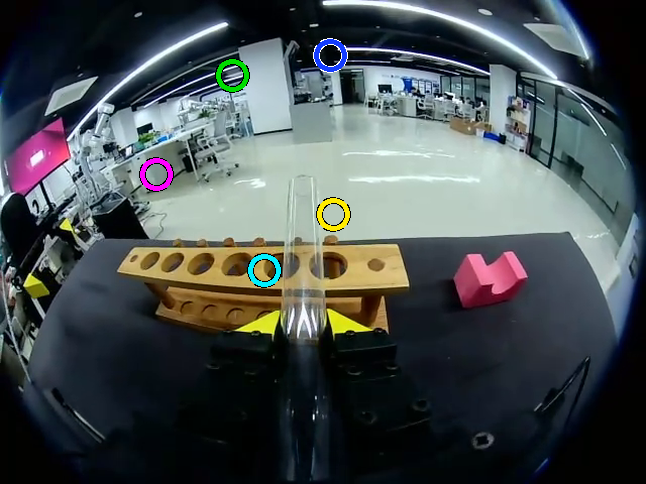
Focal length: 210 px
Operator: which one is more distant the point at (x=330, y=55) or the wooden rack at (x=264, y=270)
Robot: The point at (x=330, y=55)
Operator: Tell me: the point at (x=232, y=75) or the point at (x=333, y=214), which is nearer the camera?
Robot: The point at (x=333, y=214)
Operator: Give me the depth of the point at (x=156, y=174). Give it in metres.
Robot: 2.79 m
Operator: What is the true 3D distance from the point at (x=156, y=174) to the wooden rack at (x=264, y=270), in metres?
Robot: 3.82 m
